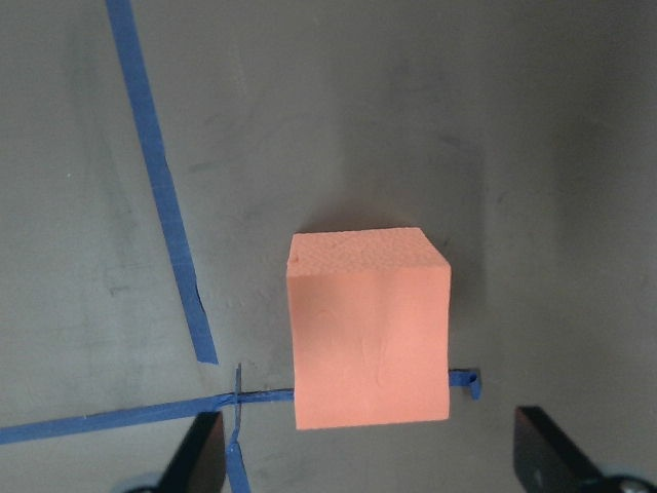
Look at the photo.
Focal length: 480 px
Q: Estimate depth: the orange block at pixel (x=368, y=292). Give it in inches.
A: 6.7 inches
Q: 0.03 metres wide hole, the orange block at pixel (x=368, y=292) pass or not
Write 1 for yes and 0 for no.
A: 0
